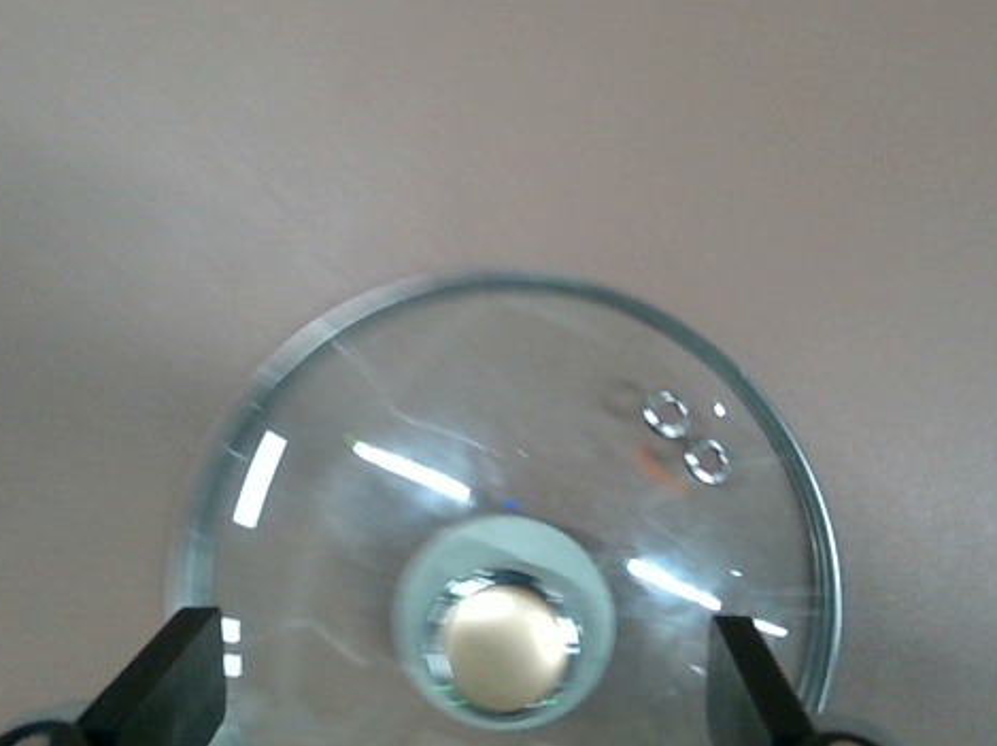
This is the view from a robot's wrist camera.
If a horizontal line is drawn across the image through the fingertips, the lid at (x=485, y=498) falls above it.
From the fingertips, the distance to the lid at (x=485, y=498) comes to 14.2 cm.
